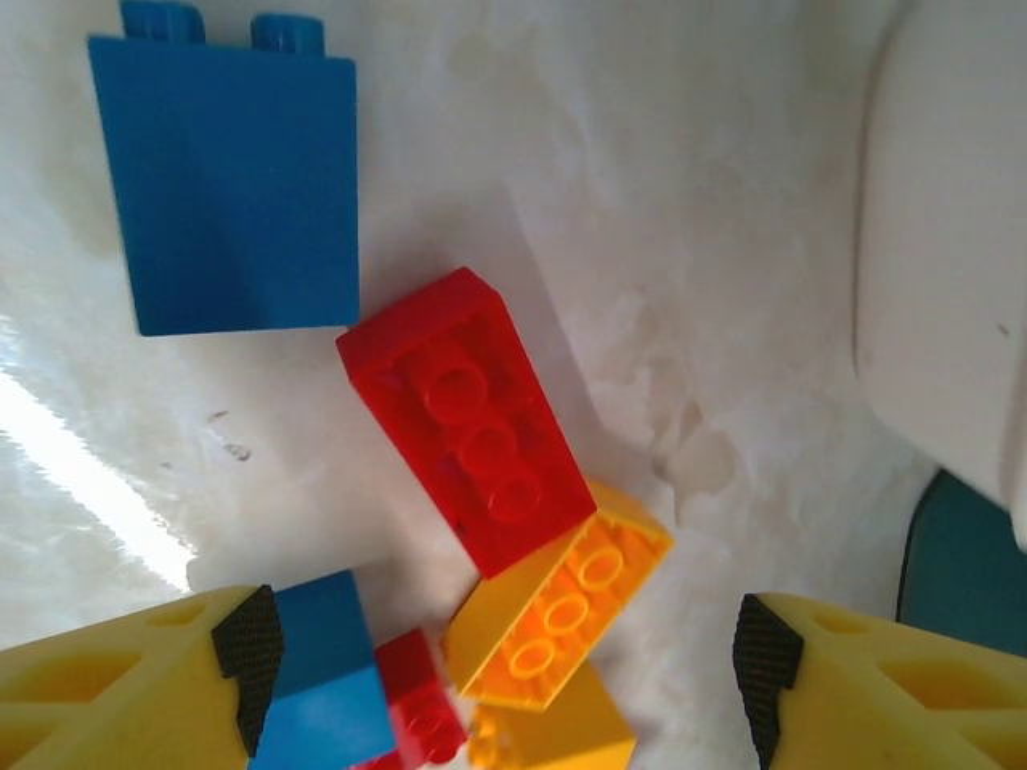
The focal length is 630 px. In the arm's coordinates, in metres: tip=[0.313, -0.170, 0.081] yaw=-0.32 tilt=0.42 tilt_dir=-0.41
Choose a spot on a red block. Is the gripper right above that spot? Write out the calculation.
Red block: at (440, 368)
Where the gripper would land: (423, 468)
Gap right in the image ≈ 0.004 m
Gap up in the image ≈ 0.021 m
Image right, in the arm's axes = (cos(yaw), sin(yaw)) = (cos(-0.32), sin(-0.32)) = (0.949, -0.315)
Image up, in the arm's axes = (-sin(yaw), cos(yaw)) = (0.315, 0.949)
Move = gap right · image right + gap up · image up = 0.004 · (0.949, -0.315) + 0.021 · (0.315, 0.949) = (0.010, 0.019) m
Target = tip + move = (0.313, -0.170) + (0.010, 0.019) = (0.323, -0.151) m
Distance to move = √(0.010² + 0.019²) = 0.021 m
Lined up (within 0.02 m)? 0.021 ≥ 0.02, so no
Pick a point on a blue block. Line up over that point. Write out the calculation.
Blue block: at (233, 140)
Where the gripper would land: (423, 468)
Gap right in the image ≈ -0.026 m
Gap up in the image ≈ 0.064 m
Image right, in the arm's axes = (cos(yaw), sin(yaw)) = (cos(-0.32), sin(-0.32)) = (0.949, -0.315)
Image up, in the arm's axes = (-sin(yaw), cos(yaw)) = (0.315, 0.949)
Move = gap right · image right + gap up · image up = -0.026 · (0.949, -0.315) + 0.064 · (0.315, 0.949) = (-0.005, 0.069) m
Target = tip + move = (0.313, -0.170) + (-0.005, 0.069) = (0.308, -0.101) m
Distance to move = √((-0.005)² + 0.069²) = 0.069 m
Lined up to begin with (within 0.02 m)? 0.069 ≥ 0.02, so no
